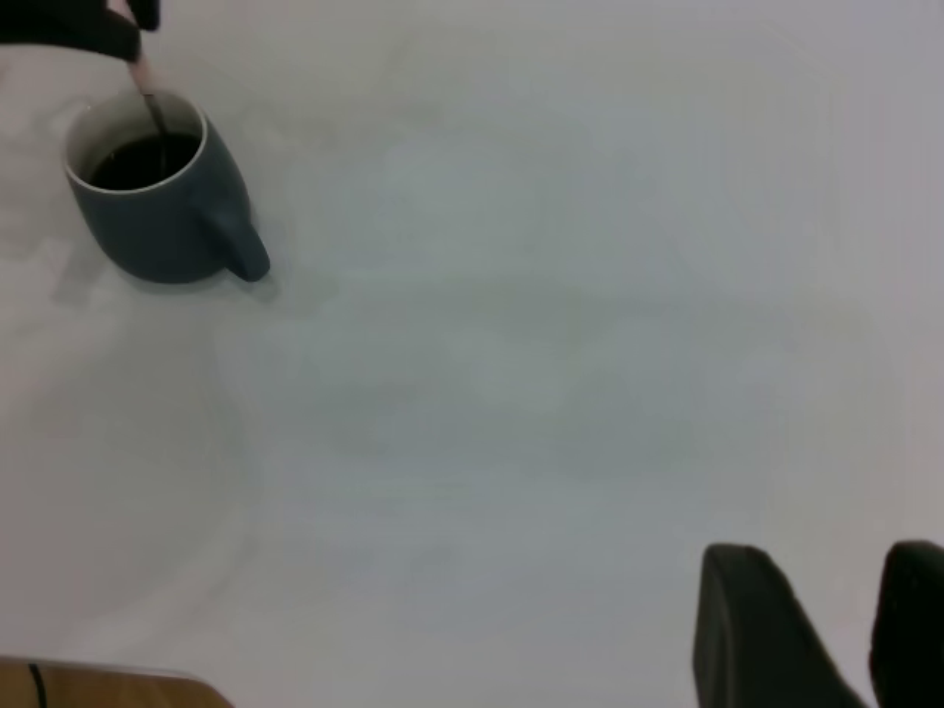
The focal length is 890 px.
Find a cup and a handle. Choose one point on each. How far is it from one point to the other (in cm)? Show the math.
Cup: at (179, 229), depth ≈ 53.9 cm
Handle: at (230, 229), depth ≈ 54.0 cm
Gap across the image ≈ 3.0 cm
Depth gap = 54.0 - 53.9 = 0.1 cm
Distance = sqrt(gap across the image^2 + depth gap^2) = sqrt(3.0^2 + 0.1^2) = 3.0 cm
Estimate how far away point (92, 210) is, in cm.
53.1
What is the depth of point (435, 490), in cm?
51.3
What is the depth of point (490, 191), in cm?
62.4
